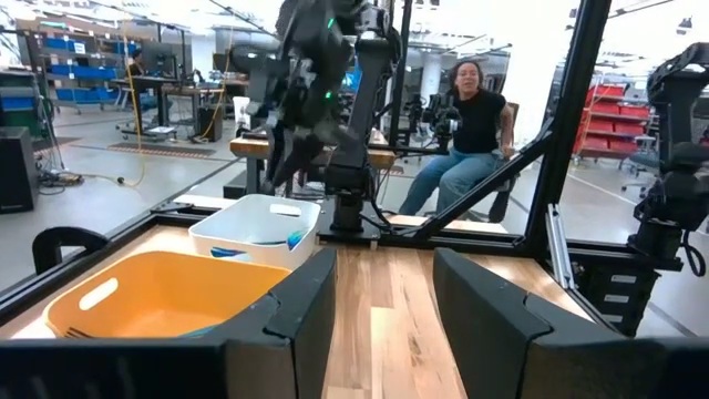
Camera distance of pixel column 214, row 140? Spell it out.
Two hundred ten inches
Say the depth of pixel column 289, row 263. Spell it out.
Nineteen inches
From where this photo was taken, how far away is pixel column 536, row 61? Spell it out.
One hundred fifty-four inches
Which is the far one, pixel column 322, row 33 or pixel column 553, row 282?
Pixel column 553, row 282
